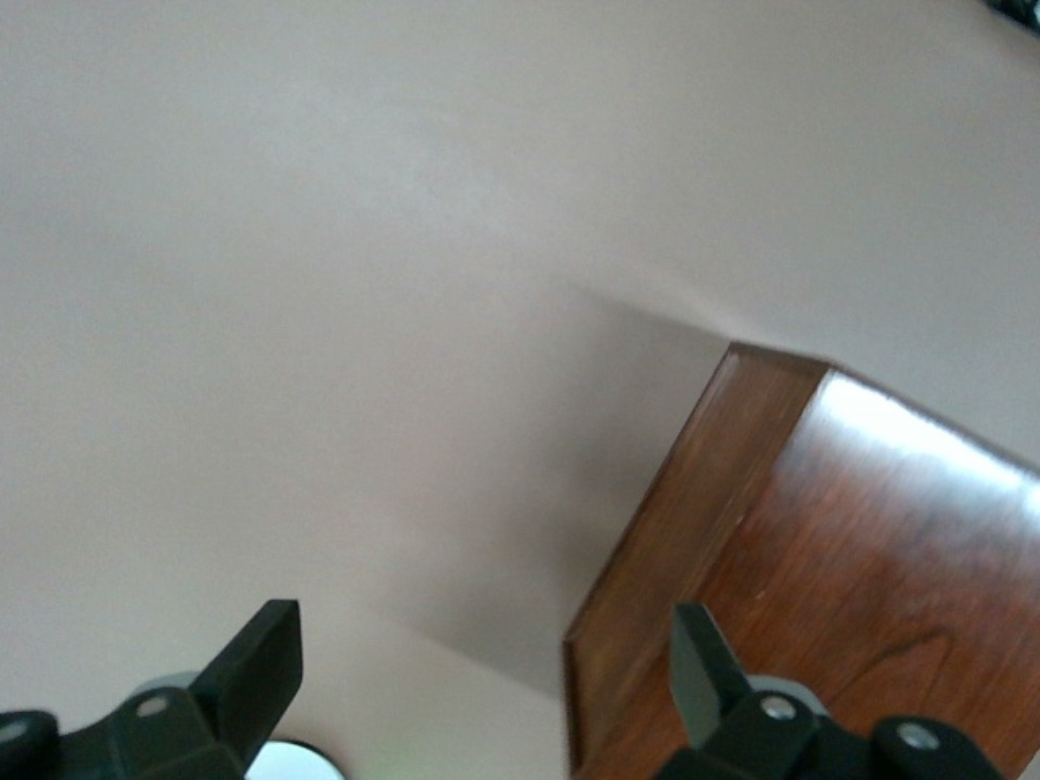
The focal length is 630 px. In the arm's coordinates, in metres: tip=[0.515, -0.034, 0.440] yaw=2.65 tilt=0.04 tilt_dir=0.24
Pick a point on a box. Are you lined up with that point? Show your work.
Box: pixel (813, 587)
Going straight down, the gripper lands at: (527, 409)
Gap right in the picture ≈ 0.188 m
Gap up in the picture ≈ -0.090 m
Picture right, in the arm's axes = (cos(yaw), sin(yaw)) = (cos(2.65), sin(2.65)) = (-0.882, 0.472)
Picture up, in the arm's axes = (-sin(yaw), cos(yaw)) = (-0.472, -0.882)
Move = gap right × picture right + gap up × picture up = 0.188 × (-0.882, 0.472) + (-0.090) × (-0.472, -0.882) = (-0.123, 0.168) m
Goal = tip + move = (0.515, -0.034) + (-0.123, 0.168) = (0.392, 0.134) m
Distance to move = √((-0.123)² + 0.168²) = 0.208 m
Lined up (within 0.02 m)? 0.208 ≥ 0.02, so no
